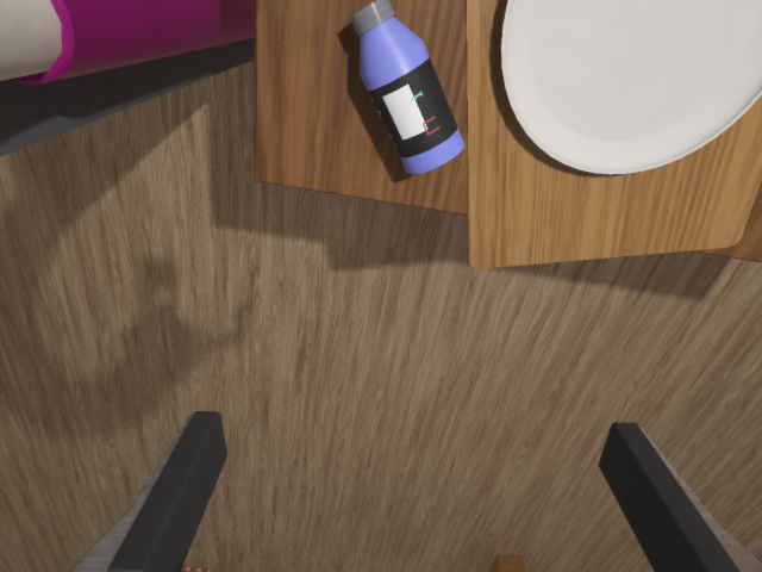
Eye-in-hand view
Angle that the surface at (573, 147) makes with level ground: 21°
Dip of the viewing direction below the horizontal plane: 58°
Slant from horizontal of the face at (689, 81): 0°
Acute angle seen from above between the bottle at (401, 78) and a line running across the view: 63°
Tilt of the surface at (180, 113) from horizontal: 0°
